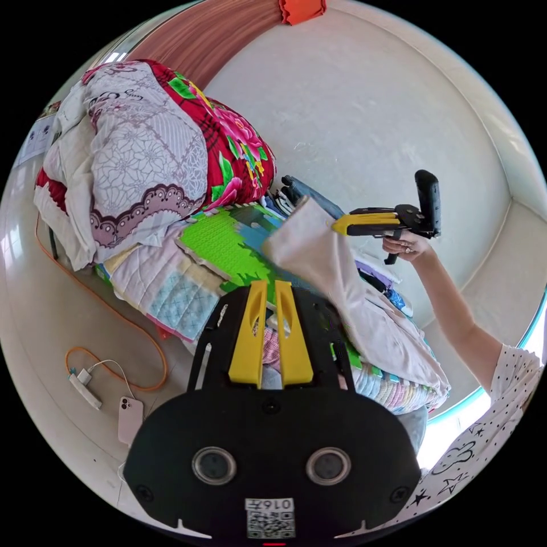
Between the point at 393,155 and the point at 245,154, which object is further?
the point at 393,155

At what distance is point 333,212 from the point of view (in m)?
0.831

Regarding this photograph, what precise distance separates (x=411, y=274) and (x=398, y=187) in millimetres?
949

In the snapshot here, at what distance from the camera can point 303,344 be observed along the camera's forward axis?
0.074 m

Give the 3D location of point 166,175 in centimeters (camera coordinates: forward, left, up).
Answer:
(15.4, 14.3, 13.3)

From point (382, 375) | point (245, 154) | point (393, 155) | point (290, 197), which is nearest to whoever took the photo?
point (382, 375)

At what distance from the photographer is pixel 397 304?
1.118 metres

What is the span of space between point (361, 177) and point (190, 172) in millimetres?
1352

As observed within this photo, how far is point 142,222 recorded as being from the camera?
158 mm

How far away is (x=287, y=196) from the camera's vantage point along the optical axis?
76.3 centimetres

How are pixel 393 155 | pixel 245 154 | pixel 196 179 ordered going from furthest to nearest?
pixel 393 155 > pixel 245 154 > pixel 196 179

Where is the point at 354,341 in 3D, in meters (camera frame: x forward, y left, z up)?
(0.319, -0.177, -0.141)

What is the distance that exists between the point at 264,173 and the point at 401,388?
3.586 feet

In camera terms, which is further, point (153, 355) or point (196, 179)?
point (153, 355)

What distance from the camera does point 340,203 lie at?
1187 millimetres

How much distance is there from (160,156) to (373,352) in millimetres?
578

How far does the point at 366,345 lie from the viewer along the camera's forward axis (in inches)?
14.32

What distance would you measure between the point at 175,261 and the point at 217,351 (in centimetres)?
22.5

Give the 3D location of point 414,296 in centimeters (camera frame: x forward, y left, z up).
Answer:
(152.9, -170.8, -22.2)

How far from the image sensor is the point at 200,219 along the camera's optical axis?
1.033 ft

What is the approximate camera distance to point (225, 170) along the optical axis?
0.294 m

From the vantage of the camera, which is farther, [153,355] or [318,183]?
[318,183]

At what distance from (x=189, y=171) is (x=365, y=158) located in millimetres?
1395
